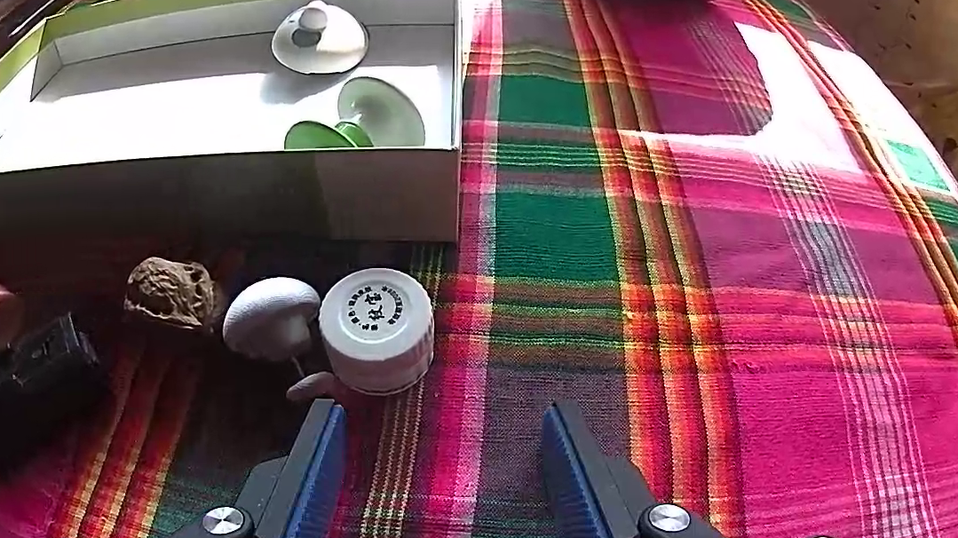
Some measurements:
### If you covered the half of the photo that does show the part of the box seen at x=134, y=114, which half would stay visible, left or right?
Right

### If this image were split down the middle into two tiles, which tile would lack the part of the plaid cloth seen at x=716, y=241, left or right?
Left

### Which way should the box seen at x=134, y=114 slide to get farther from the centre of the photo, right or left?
Left

